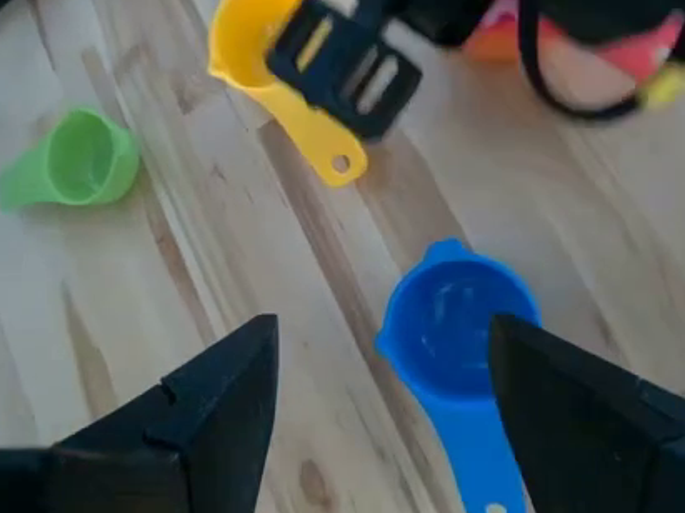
<question>Using only one horizontal arrow key, which one, left or right, walks a crosshair from the blue measuring cup located at [459, 288] onto the green cup located at [74, 172]?</question>
<answer>Left.</answer>
<question>After rotating the image 360 degrees, does the green cup located at [74, 172] appear to the left of the blue measuring cup located at [459, 288]?</question>
<answer>Yes.</answer>
